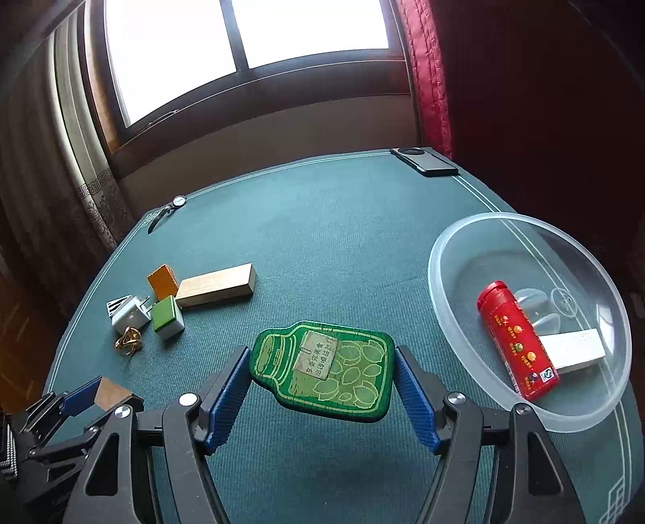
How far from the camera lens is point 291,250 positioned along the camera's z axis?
27.4 centimetres

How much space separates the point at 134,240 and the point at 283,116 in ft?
1.643

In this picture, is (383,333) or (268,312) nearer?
(383,333)

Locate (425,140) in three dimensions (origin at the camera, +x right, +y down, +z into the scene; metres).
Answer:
(0.260, -0.367, 0.522)

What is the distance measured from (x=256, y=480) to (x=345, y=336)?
0.117 metres

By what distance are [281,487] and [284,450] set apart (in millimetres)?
27

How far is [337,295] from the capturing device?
21.8 cm

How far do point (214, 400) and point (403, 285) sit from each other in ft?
0.595

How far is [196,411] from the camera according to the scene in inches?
2.60

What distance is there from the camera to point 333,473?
0.120 meters

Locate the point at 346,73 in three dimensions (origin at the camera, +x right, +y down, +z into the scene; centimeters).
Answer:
(5.8, -56.9, 48.9)

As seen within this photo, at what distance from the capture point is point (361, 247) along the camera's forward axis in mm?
258

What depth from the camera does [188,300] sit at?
23.3cm

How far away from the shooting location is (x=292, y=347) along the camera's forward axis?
0.109 metres

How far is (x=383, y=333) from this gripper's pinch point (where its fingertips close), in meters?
0.035

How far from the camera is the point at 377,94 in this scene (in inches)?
20.79

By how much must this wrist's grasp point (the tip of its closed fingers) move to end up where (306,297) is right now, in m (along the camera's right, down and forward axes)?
(-0.017, -0.025, 0.093)

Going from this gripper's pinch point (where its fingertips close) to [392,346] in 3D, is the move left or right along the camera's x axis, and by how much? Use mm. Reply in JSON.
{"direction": "right", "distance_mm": 29}

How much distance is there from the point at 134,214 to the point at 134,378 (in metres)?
0.840

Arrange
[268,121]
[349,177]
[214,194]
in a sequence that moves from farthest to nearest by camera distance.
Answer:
[268,121]
[214,194]
[349,177]

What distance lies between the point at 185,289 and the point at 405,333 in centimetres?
22.1

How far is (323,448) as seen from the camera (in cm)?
13.2

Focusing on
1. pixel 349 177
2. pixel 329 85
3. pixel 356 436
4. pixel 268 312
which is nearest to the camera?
pixel 356 436

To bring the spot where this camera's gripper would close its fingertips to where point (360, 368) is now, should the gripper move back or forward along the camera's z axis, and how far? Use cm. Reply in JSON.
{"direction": "back", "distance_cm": 2.7}

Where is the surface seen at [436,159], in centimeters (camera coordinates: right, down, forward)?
(22.0, -24.5, 40.8)

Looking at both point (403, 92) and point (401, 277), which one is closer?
point (401, 277)
